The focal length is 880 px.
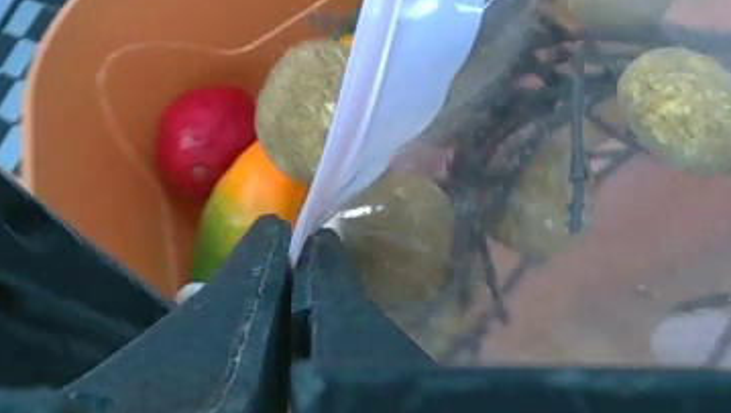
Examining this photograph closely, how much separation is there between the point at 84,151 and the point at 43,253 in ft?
1.22

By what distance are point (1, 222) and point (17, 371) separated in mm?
24

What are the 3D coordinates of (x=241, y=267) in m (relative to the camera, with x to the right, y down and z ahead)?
(-0.017, 0.008, 0.121)

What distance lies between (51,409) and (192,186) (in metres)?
0.50

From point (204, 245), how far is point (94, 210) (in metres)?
0.07

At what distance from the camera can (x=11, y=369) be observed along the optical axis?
0.466 ft

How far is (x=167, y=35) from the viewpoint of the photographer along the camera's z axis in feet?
1.77

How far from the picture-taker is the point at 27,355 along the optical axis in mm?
145

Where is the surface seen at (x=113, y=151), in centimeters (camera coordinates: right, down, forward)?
(-15.3, -3.4, 52.4)

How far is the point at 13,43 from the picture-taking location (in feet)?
2.56

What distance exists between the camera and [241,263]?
4.82 inches

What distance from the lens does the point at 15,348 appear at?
0.14 m

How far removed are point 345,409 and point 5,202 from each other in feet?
0.41

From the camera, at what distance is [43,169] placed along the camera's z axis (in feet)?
1.53

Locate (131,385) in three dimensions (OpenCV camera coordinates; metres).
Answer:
(-0.022, 0.016, 0.081)

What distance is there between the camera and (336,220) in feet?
0.45

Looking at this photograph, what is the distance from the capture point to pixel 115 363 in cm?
8.8
